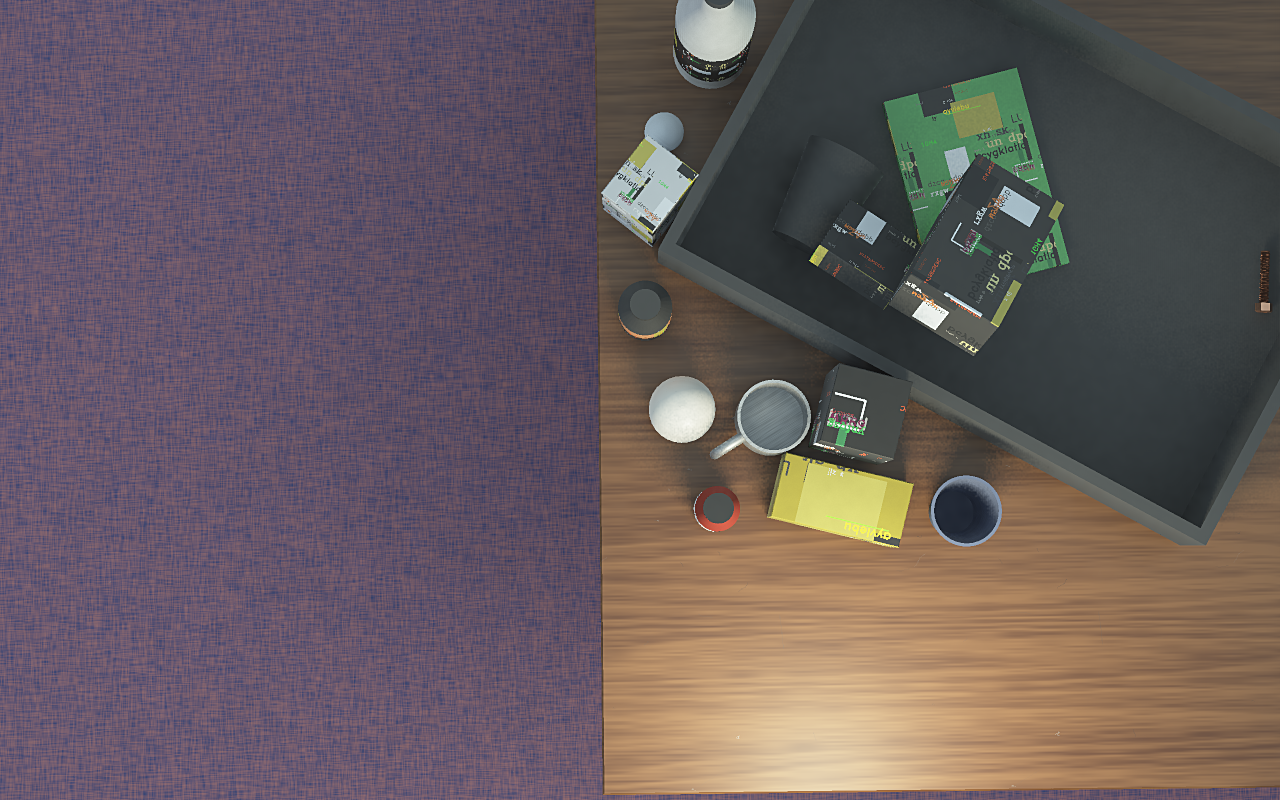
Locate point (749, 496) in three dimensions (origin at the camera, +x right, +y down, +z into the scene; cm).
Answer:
(11.1, 9.8, 258.7)

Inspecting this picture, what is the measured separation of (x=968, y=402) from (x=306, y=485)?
3.609 ft

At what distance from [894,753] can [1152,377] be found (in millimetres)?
461

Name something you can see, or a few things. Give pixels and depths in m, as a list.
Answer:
- bolt (1264,285): 2.585 m

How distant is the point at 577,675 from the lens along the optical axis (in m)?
3.353

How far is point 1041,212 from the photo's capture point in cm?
245.8

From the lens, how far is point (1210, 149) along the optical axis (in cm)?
260.3

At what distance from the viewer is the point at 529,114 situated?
3.393 metres

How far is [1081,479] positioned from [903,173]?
1.192 feet

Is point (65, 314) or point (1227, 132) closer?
point (1227, 132)

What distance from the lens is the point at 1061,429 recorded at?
2588 mm

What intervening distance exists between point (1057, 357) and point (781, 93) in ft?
1.272

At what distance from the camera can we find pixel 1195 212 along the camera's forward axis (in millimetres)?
2600

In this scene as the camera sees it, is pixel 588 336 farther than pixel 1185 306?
Yes

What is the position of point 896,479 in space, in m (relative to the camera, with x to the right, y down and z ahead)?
(0.252, 0.078, 2.511)

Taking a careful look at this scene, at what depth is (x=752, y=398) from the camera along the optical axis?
258.9 cm

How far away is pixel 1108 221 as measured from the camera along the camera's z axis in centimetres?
259.9
